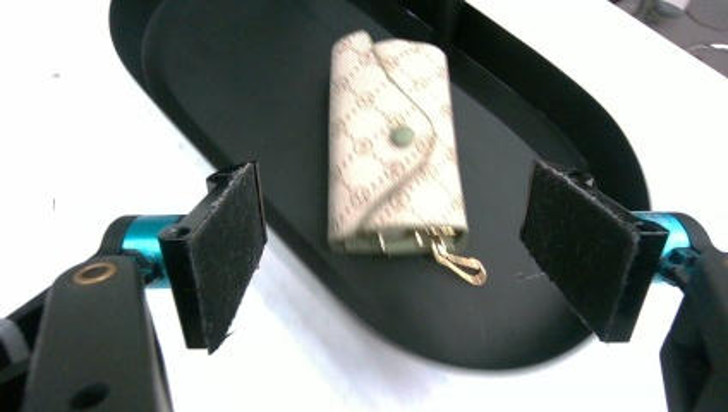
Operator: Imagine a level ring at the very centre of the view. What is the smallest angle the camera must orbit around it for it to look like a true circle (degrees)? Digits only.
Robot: 22
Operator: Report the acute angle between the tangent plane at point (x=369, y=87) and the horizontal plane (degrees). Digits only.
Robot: 15
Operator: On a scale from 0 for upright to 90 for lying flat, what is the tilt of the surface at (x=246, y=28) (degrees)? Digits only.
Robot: 89
